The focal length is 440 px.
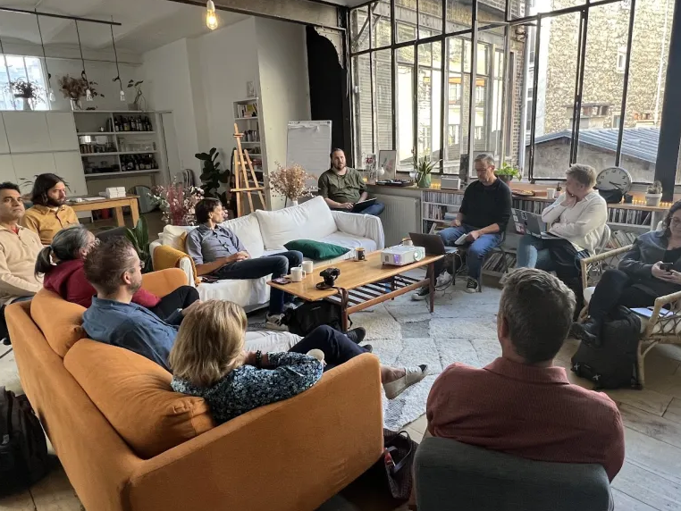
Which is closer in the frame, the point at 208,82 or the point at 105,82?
the point at 208,82

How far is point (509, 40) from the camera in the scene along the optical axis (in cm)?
455

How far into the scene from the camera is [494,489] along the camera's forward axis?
100 cm

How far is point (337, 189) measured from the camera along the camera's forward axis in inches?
210

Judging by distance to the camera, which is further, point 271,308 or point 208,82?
point 208,82

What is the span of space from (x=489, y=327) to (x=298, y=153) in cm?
382

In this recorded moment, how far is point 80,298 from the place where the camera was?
7.22 feet

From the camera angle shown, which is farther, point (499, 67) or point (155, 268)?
point (499, 67)

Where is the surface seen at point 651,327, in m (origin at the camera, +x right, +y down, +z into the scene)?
(1.77, 0.41, 2.37)

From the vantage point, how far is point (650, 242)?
107 inches

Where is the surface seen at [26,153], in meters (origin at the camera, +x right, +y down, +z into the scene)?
(-5.14, -1.71, 7.87)

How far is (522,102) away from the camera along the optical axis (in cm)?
473

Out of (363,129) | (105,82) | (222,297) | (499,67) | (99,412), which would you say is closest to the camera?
(99,412)

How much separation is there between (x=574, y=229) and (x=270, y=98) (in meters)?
4.54

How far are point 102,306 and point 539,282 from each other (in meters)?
1.58

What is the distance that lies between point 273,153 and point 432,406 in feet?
19.0

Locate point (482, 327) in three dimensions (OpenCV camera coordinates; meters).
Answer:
(1.07, 0.54, 3.25)

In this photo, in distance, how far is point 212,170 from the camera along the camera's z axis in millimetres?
7357

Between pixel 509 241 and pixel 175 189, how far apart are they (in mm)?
3489

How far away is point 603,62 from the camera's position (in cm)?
378

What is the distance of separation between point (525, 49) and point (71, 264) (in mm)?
4536

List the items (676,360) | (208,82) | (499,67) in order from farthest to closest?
1. (208,82)
2. (499,67)
3. (676,360)

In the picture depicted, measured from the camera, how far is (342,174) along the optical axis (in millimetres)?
5389
